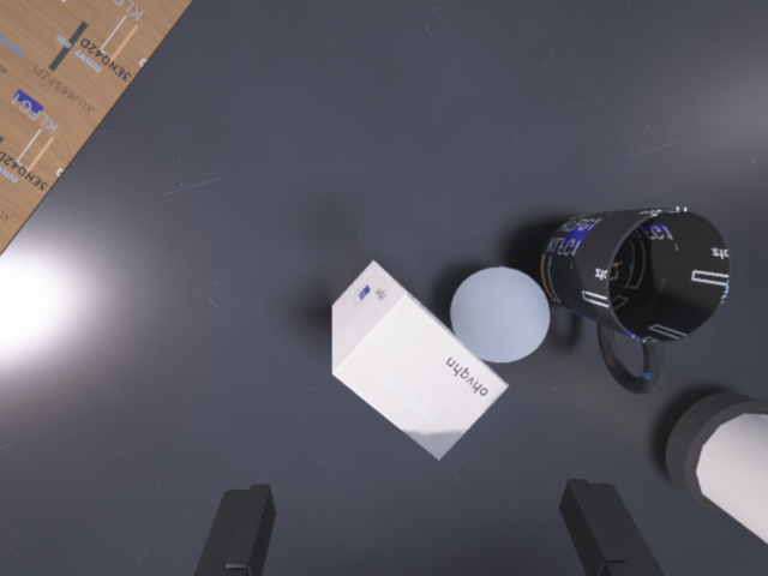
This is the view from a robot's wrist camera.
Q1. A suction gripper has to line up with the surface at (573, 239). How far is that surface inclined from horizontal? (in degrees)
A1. 88 degrees.

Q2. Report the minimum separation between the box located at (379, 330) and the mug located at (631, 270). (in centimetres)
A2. 7.5 cm.

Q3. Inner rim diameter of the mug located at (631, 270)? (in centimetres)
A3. 6.8 cm.

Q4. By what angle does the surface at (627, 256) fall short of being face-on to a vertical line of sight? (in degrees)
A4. 2 degrees.

